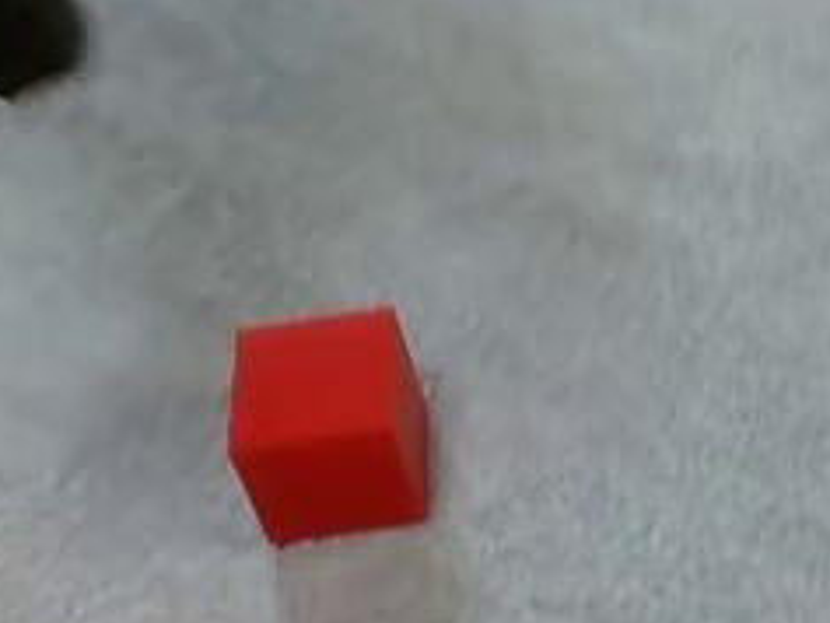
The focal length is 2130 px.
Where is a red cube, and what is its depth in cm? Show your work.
Pixel: (323, 414)
Edge pixels: (313, 321), (343, 532)
Size in the image = √((343 - 313)² + (532 - 321)²) = 213 px
Real size ≈ 5.2 cm
Depth = focal length · real size / size in the image = 2130 · 5.2 / 213 = 52.0 cm
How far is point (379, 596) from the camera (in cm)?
50.7
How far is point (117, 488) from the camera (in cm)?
54.2
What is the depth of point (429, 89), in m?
0.633
